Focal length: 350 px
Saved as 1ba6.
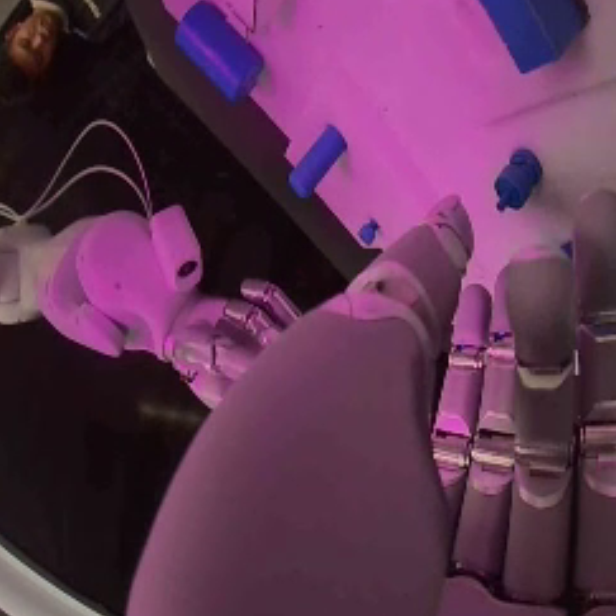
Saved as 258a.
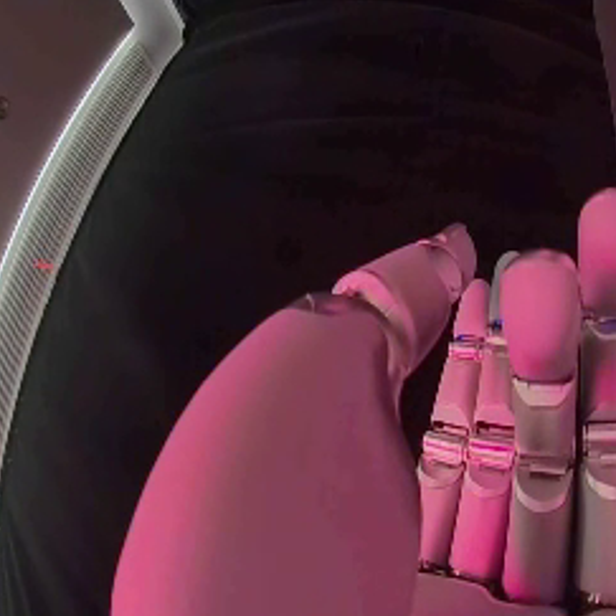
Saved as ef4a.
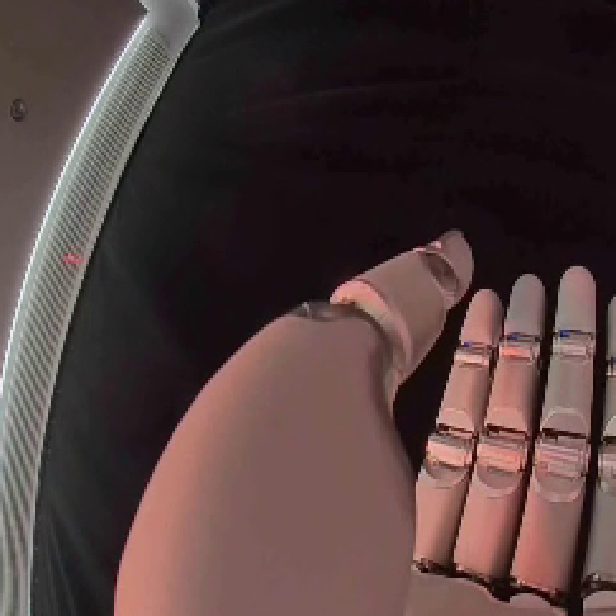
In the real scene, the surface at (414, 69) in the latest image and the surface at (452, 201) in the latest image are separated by 13.1 in, point to point.
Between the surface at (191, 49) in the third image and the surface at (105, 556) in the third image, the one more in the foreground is the surface at (105, 556) in the third image.
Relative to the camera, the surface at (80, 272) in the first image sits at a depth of 11.3 in.
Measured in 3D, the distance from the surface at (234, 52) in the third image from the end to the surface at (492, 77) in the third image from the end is 7.3 in.
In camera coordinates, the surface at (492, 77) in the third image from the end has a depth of 3.8 in.
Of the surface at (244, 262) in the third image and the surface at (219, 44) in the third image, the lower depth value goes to the surface at (244, 262) in the third image.
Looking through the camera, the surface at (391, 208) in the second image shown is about 28.3 in away.
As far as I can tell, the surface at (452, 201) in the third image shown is 24.1 in from the camera.
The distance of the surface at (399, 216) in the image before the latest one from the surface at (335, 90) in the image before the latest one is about 16.2 in.
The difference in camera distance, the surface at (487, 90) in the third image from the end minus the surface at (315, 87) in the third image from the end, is -3.9 in.
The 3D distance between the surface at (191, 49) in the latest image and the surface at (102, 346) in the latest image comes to 41.1 in.
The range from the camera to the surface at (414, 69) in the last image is 29.4 in.
